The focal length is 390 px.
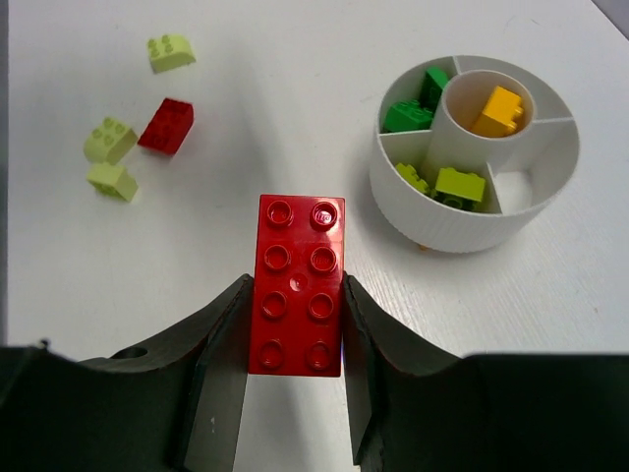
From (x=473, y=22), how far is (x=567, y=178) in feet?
0.965

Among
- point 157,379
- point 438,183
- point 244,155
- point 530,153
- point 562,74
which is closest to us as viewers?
point 157,379

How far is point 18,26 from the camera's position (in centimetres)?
48.7

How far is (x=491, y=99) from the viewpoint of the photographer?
268 millimetres

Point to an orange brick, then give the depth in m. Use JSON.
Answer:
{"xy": [500, 110], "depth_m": 0.264}

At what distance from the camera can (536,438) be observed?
1.17 inches

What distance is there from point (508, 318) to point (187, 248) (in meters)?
0.289

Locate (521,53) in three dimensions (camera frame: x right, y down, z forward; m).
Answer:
(0.238, -0.217, 0.438)

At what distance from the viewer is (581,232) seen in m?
0.349

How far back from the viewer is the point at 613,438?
0.097 ft

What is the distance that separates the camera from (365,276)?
0.339m

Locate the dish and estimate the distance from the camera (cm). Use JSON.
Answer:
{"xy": [462, 235], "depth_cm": 28.6}

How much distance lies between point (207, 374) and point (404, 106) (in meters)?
0.295

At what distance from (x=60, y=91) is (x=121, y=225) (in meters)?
0.204

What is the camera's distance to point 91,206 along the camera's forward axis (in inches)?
14.82

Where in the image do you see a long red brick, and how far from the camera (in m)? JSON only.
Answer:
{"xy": [297, 285], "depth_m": 0.134}

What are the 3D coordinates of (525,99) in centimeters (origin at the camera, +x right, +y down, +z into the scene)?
(14.7, -9.9, 26.6)

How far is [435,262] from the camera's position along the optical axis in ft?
1.123

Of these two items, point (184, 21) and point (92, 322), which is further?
point (184, 21)
